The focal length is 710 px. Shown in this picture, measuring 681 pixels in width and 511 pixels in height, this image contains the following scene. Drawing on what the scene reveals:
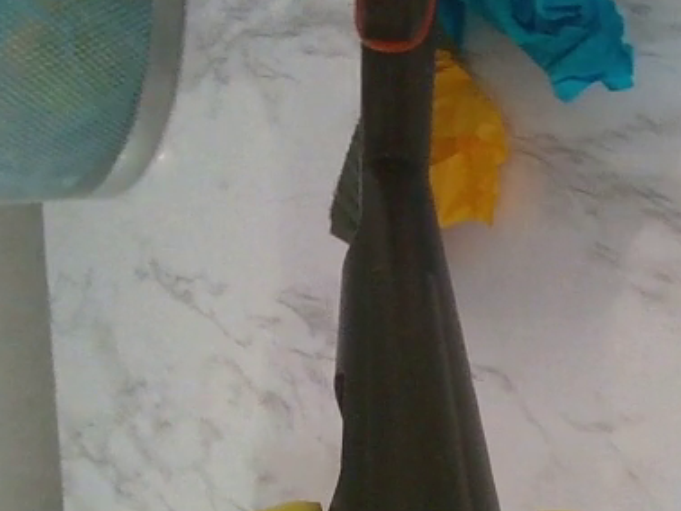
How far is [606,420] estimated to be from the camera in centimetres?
21.1

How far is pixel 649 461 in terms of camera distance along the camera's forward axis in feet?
0.658

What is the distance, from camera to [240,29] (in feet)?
1.119

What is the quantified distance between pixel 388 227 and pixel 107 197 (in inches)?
13.79

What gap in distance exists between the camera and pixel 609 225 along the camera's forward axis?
8.09 inches

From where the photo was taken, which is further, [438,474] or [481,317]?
[481,317]

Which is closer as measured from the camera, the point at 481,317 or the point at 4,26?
the point at 481,317

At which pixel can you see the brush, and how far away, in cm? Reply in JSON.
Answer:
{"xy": [393, 301], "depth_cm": 11.6}

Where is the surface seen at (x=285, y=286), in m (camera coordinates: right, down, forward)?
(-0.024, 0.014, 0.329)

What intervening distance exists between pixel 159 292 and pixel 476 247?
0.232 m

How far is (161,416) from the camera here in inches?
16.92

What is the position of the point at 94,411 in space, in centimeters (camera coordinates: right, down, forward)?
(-16.6, 10.6, 50.3)

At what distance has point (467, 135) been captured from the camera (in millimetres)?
224

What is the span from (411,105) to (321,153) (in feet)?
0.496

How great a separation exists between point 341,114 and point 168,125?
141 mm

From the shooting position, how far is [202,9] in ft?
1.197

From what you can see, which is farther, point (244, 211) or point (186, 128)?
point (186, 128)

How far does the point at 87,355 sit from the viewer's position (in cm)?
50.3
